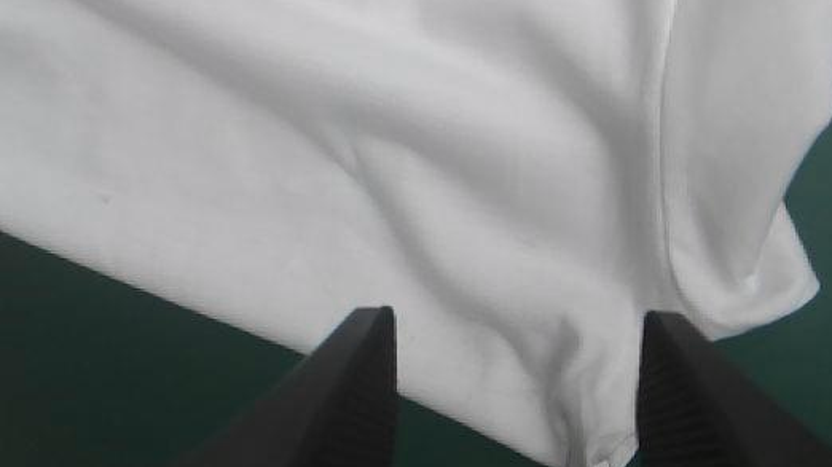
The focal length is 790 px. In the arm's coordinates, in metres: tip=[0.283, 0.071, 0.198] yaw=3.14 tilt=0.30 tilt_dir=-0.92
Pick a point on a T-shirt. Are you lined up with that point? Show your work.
T-shirt: at (400, 53)
Going straight down, the gripper lands at: (583, 218)
Gap right in the image ≈ -0.058 m
Gap up in the image ≈ 0.049 m
Image right, in the arm's axes = (cos(yaw), sin(yaw)) = (cos(3.14), sin(3.14)) = (-1.000, 0.002)
Image up, in the arm's axes = (-sin(yaw), cos(yaw)) = (-0.002, -1.000)
Move = gap right · image right + gap up · image up = -0.058 · (-1.000, 0.002) + 0.049 · (-0.002, -1.000) = (0.058, -0.049) m
Goal = tip + move = (0.283, 0.071) + (0.058, -0.049) = (0.341, 0.022) m
Length of the move = √(0.058² + (-0.049)²) = 0.076 m
Lined up (within 0.02 m)? 0.076 ≥ 0.02, so no
